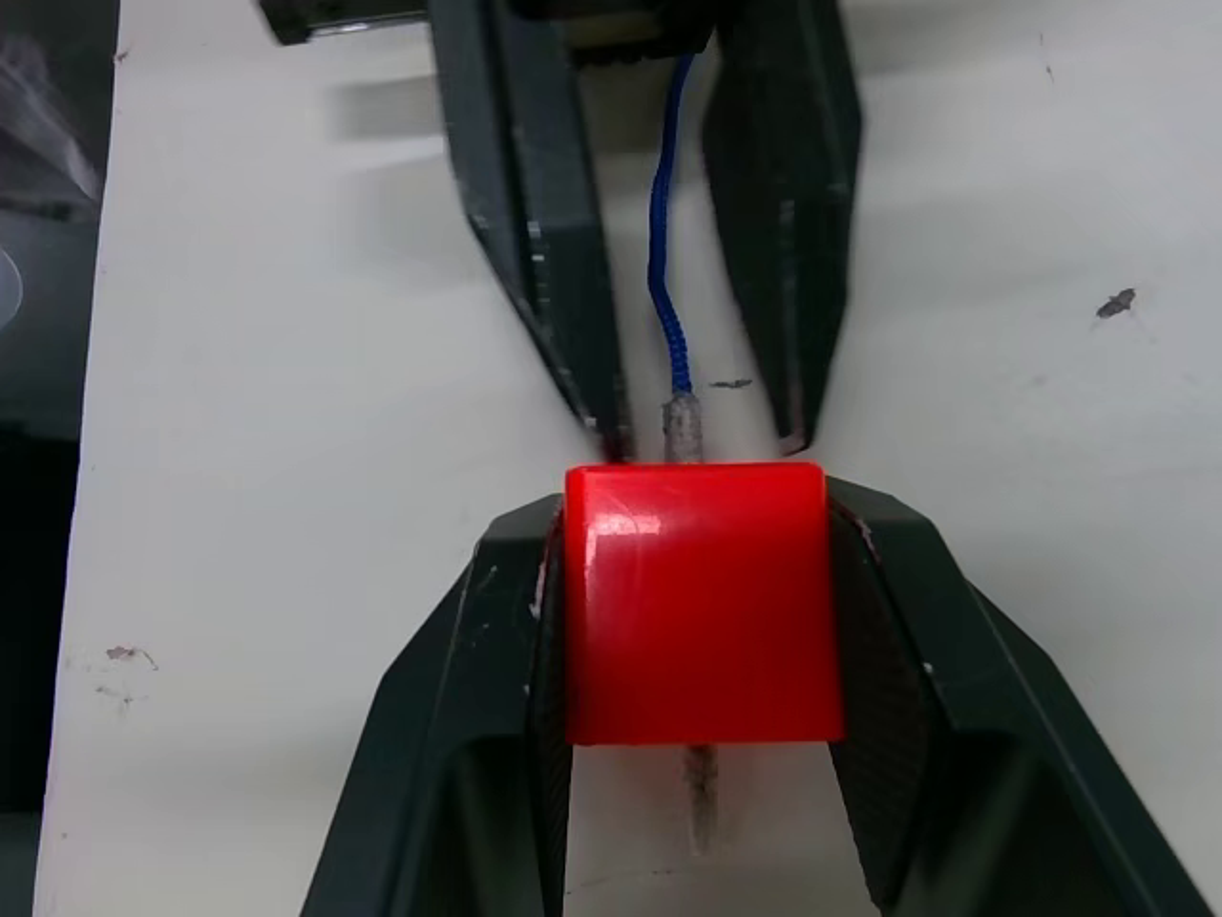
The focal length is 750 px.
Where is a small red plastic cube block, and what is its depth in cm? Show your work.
Position in the image: (703, 604)
Edge pixels: (702, 465), (706, 744)
Span in pixels = √((706 − 702)² + (744 − 465)²) = 279 px
Real span ≈ 2.9 cm
Depth = focal length × real span / span in pixels = 750 × 2.9 / 279 = 7.8 cm
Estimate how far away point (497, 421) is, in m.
0.12
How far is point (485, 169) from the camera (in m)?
0.09
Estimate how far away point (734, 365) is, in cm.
11.5
